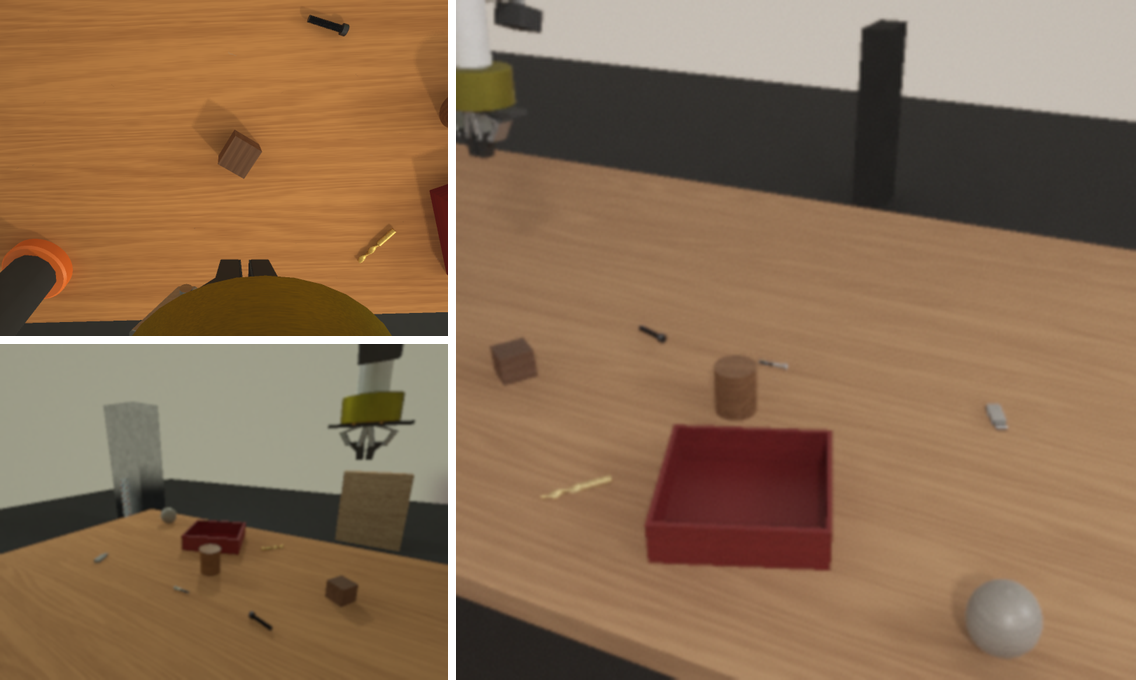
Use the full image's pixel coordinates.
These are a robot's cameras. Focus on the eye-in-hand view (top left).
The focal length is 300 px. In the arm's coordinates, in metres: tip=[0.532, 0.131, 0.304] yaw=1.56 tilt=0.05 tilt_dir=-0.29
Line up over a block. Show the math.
Block: pixel (239, 154)
Where the gripper would land: (233, 145)
Offset right in the image ≈ 0.008 m
Offset up in the image ≈ -0.010 m
Image right, in the arm's axes = (cos(yaw), sin(yaw)) = (cos(1.56), sin(1.56)) = (0.011, 1.000)
Image up, in the arm's axes = (-sin(yaw), cos(yaw)) = (-1.000, 0.011)
Move = offset right · image right + offset up · image up = 0.008 · (0.011, 1.000) + (-0.010) · (-1.000, 0.011) = (0.010, 0.008) m
Goal = tip + move = (0.532, 0.131) + (0.010, 0.008) = (0.542, 0.139) m
Distance to move = √(0.010² + 0.008²) = 0.013 m
Already lined up (within 0.02 m)? 0.013 < 0.02, so yes
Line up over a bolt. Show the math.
Bolt: pixel (329, 25)
Where the gripper would land: (233, 145)
Offset right in the image ≈ 0.102 m
Offset up in the image ≈ 0.128 m
Image right, in the arm's axes = (cos(yaw), sin(yaw)) = (cos(1.56), sin(1.56)) = (0.011, 1.000)
Image up, in the arm's axes = (-sin(yaw), cos(yaw)) = (-1.000, 0.011)
Move = offset right · image right + offset up · image up = 0.102 · (0.011, 1.000) + 0.128 · (-1.000, 0.011) = (-0.127, 0.103) m
Goal = tip + move = (0.532, 0.131) + (-0.127, 0.103) = (0.405, 0.234) m
Distance to move = √((-0.127)² + 0.103²) = 0.164 m
Already lined up (within 0.02 m)? 0.164 ≥ 0.02, so no
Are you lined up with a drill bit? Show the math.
Drill bit: pixel (378, 244)
Where the gripper would land: (233, 145)
Offset right in the image ≈ 0.203 m
Offset up in the image ≈ -0.145 m
Image right, in the arm's axes = (cos(yaw), sin(yaw)) = (cos(1.56), sin(1.56)) = (0.011, 1.000)
Image up, in the arm's axes = (-sin(yaw), cos(yaw)) = (-1.000, 0.011)
Move = offset right · image right + offset up · image up = 0.203 · (0.011, 1.000) + (-0.145) · (-1.000, 0.011) = (0.147, 0.201) m
Goal = tip + move = (0.532, 0.131) + (0.147, 0.201) = (0.679, 0.332) m
Distance to move = √(0.147² + 0.201²) = 0.249 m
Lined up (within 0.02 m)? 0.249 ≥ 0.02, so no
